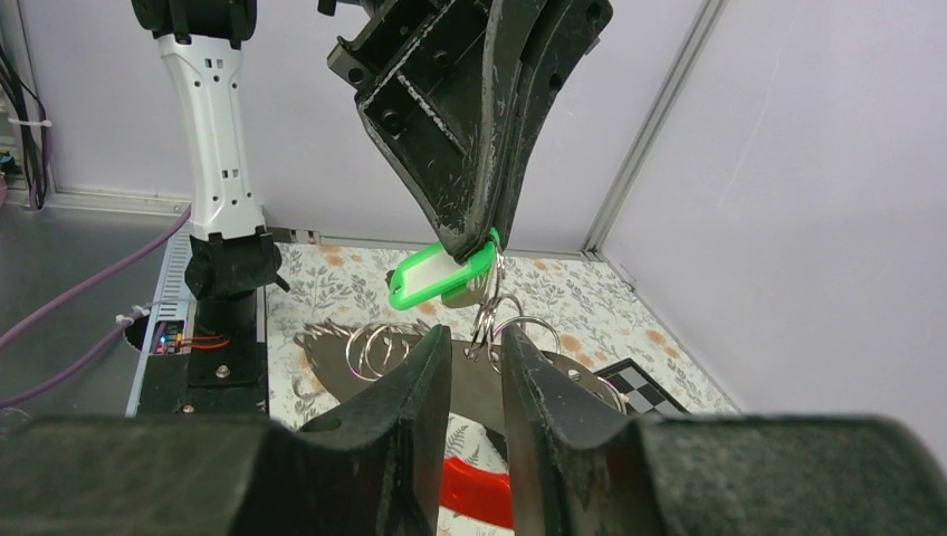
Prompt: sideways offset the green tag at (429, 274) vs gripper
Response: Left 1.6 centimetres.

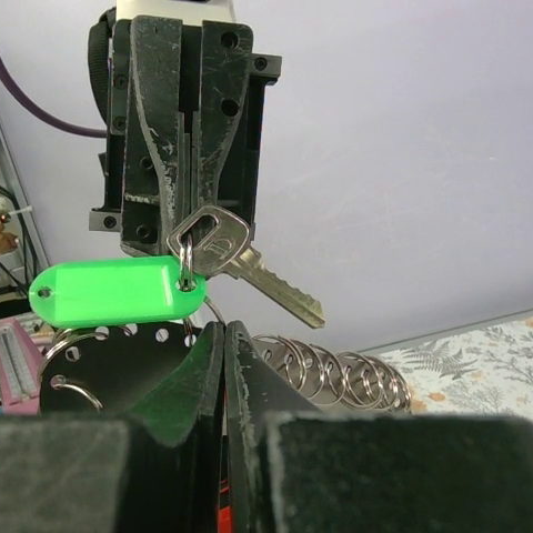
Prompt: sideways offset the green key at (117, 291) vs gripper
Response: Left 3.3 centimetres.

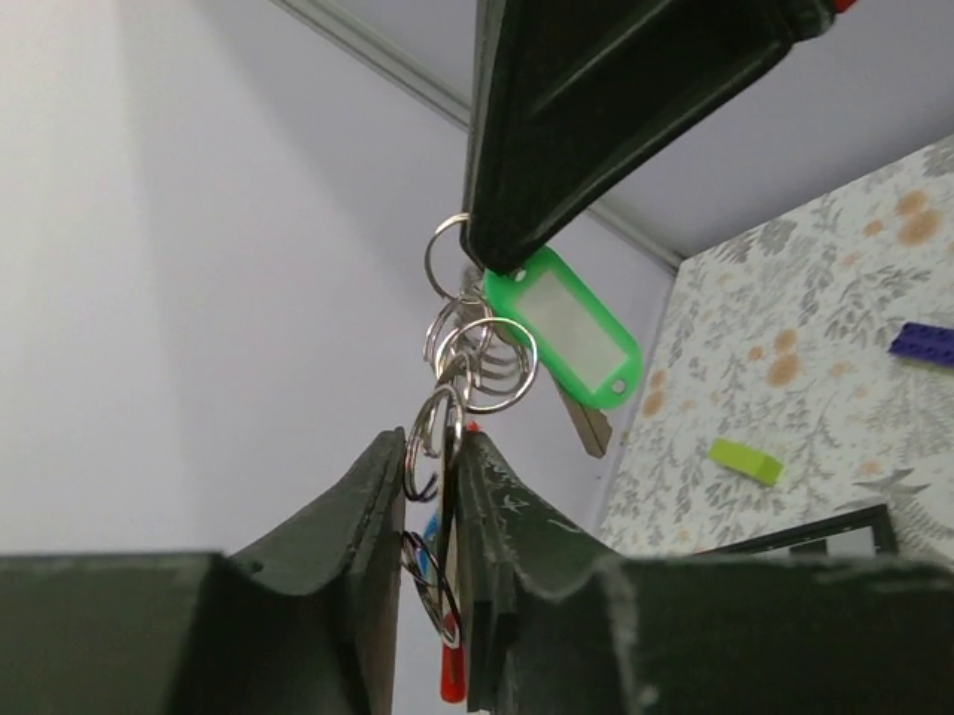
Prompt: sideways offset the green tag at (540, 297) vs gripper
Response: Right 2.5 centimetres.

